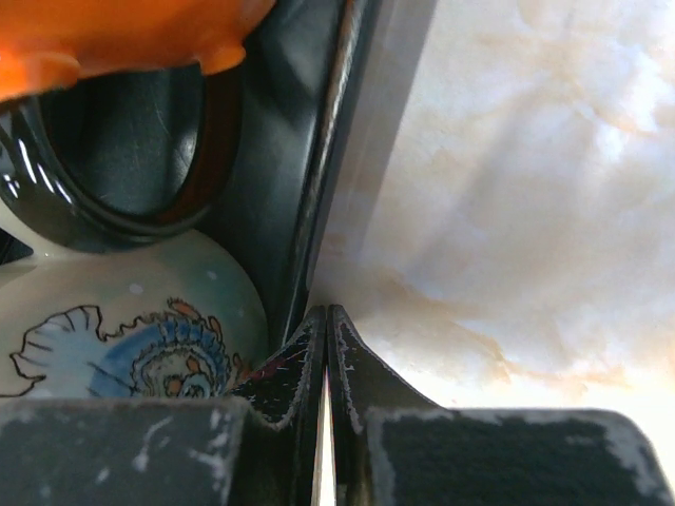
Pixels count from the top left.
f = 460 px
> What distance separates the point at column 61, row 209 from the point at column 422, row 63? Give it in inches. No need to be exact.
3 in
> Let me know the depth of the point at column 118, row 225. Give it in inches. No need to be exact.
4 in
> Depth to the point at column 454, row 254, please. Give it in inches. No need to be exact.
5 in
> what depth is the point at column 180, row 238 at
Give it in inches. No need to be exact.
5 in
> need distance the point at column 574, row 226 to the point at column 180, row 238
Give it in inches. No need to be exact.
4 in
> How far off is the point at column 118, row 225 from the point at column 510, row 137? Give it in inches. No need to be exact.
4 in
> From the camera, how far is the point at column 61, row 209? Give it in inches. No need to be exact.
4 in
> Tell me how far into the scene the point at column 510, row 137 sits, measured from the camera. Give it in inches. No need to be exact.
4 in
